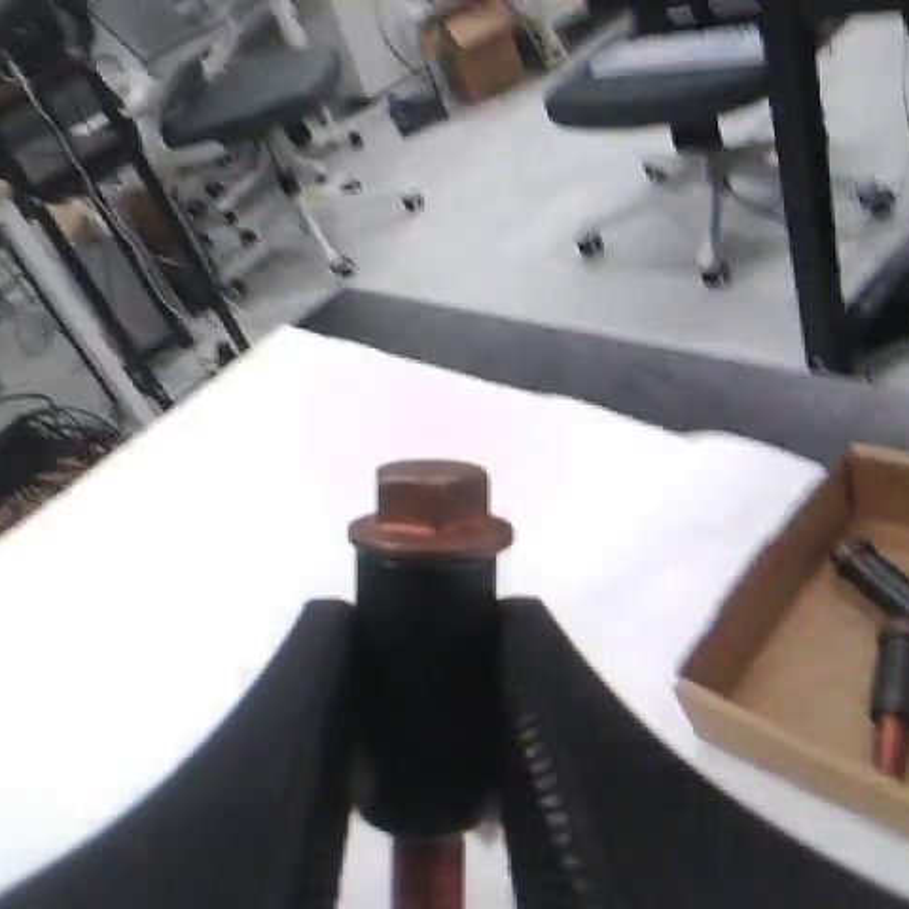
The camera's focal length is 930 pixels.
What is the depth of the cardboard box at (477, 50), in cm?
367.2
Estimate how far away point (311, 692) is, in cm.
9.2
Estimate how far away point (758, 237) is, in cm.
247.5
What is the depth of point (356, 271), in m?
3.101
